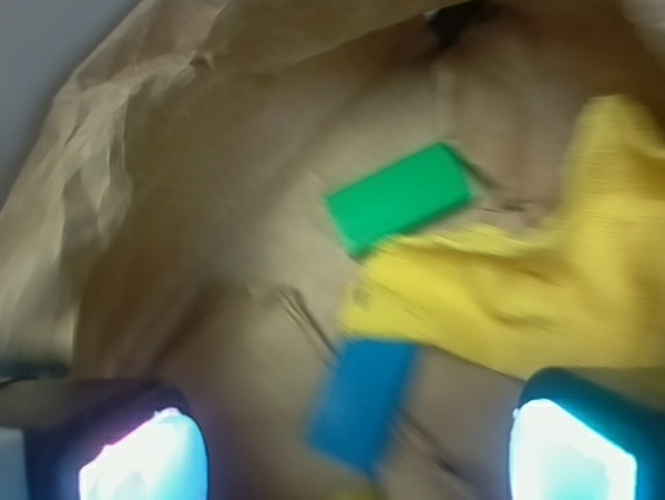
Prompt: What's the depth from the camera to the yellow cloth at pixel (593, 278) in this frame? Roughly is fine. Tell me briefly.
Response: Depth: 17 centimetres.

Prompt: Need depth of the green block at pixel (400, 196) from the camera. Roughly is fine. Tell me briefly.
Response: Looks like 18 centimetres.

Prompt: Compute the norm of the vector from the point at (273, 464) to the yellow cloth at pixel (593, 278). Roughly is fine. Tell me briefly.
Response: They're about 15 centimetres apart.

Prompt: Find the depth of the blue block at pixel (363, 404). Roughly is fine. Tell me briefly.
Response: The depth is 16 centimetres.

